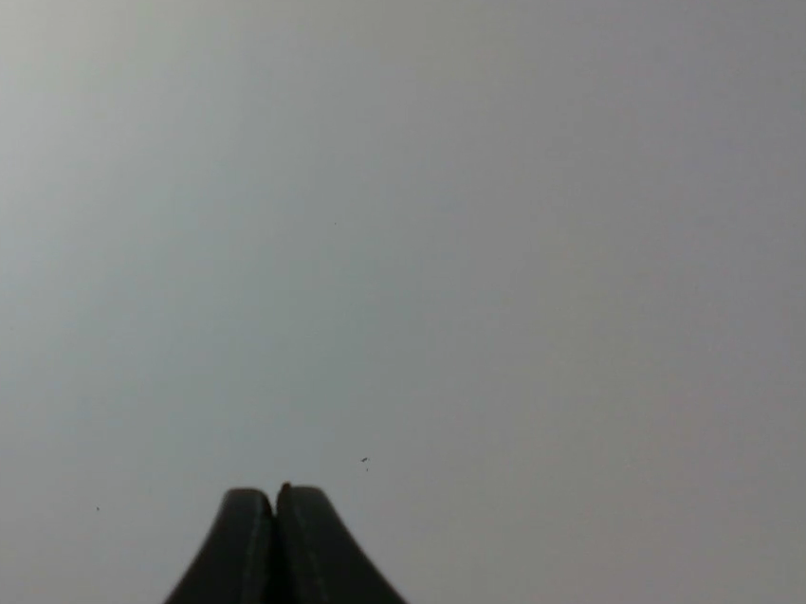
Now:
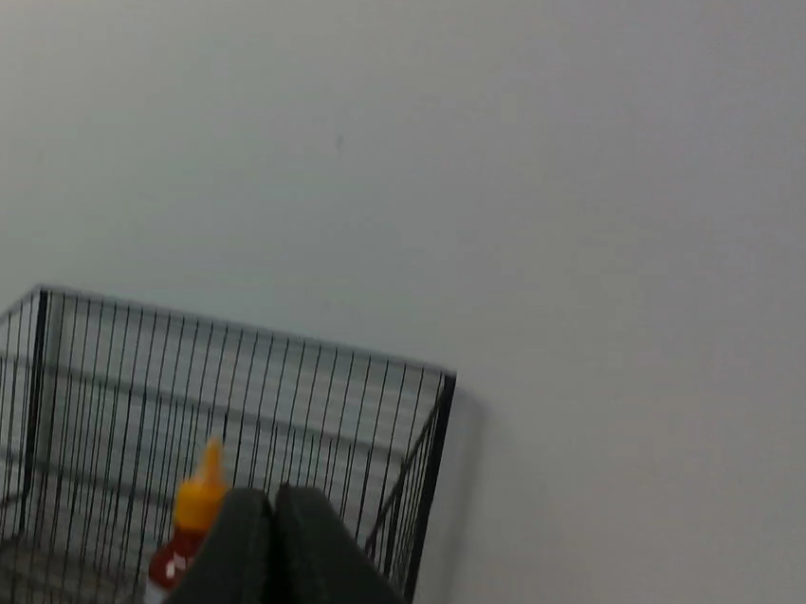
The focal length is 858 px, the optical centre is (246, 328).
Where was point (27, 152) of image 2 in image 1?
[101, 506]
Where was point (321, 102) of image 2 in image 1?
[354, 429]
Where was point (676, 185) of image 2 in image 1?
[695, 463]
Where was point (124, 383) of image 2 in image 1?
out of view
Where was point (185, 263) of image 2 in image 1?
hidden
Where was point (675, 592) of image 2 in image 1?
out of view
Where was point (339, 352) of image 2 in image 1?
out of view
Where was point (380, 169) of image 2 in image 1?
[420, 481]
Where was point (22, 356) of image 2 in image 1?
out of view
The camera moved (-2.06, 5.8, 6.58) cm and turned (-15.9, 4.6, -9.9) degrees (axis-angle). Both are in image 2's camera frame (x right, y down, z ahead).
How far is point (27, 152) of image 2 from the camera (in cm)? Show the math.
In image 1: (101, 506)
Lens distortion: small
Corrected for the turn = (101, 506) rotated by (15.9, -4.6, 9.9) degrees = (23, 234)
Parallax in y = 234 − 152 = 82 px
Pixels from centre = 234 − 328 = -94 px
Depth = (focal length × move down − pixels from centre × move ahead) ÷ parallax = (858 × 5.8 − (-94) × 6.58) ÷ 82 = (4976.4 − (-618.52)) ÷ 82 = 5594.92 ÷ 82 = 68.2 cm
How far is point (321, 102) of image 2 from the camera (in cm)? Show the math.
In image 1: (354, 429)
Lens distortion: small
Corrected for the turn = (354, 429) rotated by (15.9, -4.6, 9.9) degrees = (286, 202)
Parallax in y = 202 − 102 = 100 px
Pixels from centre = 202 − 328 = -126 px
Depth = (focal length × move down − pixels from centre × move ahead) ÷ parallax = (858 × 5.8 − (-126) × 6.58) ÷ 100 = (4976.4 − (-829.08)) ÷ 100 = 5805.48 ÷ 100 = 58.1 cm
